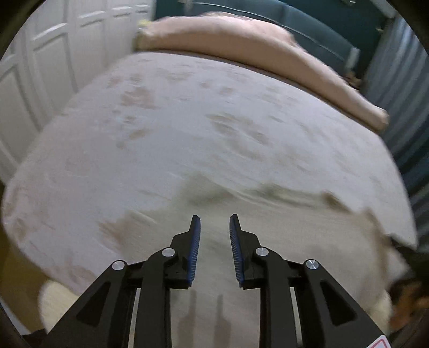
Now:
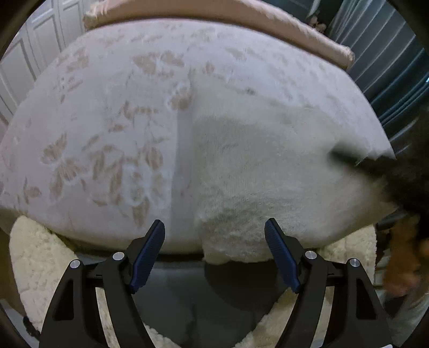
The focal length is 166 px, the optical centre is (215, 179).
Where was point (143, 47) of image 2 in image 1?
[216, 102]
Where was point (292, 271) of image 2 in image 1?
on the gripper
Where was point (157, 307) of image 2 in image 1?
out of view
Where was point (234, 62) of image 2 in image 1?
[306, 145]
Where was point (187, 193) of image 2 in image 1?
hidden
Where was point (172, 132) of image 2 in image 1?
[267, 239]
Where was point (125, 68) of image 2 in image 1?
[203, 130]
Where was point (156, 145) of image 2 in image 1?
hidden
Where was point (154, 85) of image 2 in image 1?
[243, 170]
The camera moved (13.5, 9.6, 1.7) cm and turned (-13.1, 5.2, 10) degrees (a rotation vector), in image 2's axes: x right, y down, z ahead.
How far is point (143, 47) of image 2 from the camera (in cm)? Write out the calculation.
Same point in image 1: (216, 102)
Lens distortion: too large to triangulate
Estimated depth ≈ 32.6 cm
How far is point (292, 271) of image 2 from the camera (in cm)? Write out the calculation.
Same point in image 1: it moves with the camera, so can't triangulate
Estimated depth ≈ 6.6 cm
